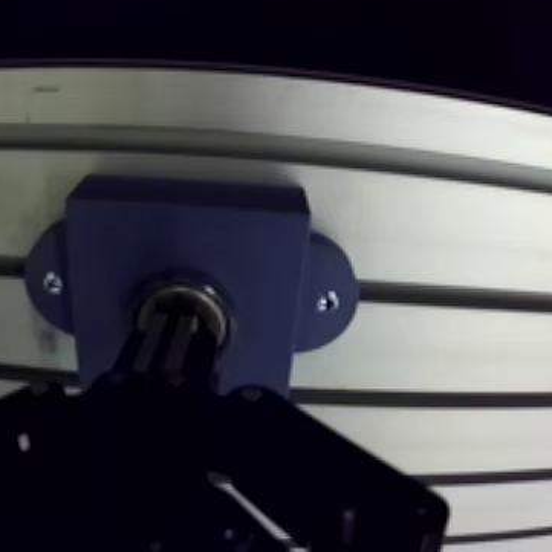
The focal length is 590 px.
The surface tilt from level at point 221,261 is 1 degree.
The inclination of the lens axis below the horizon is 64 degrees.
